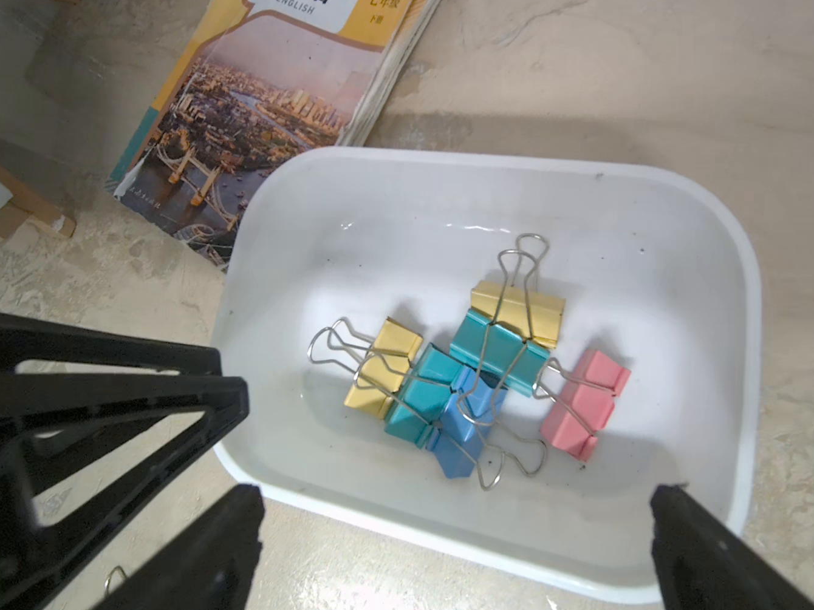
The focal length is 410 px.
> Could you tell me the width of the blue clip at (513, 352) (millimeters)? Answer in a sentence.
The true width of the blue clip at (513, 352) is 25 millimeters.
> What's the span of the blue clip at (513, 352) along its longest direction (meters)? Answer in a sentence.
The real-world length of the blue clip at (513, 352) comes to approximately 0.049 meters.
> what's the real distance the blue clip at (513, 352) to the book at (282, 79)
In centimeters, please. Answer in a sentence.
The distance of the blue clip at (513, 352) from the book at (282, 79) is about 24.9 centimeters.
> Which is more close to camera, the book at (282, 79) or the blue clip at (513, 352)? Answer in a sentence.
Between the blue clip at (513, 352) and the book at (282, 79), the nearer to the camera turns out to be the blue clip.
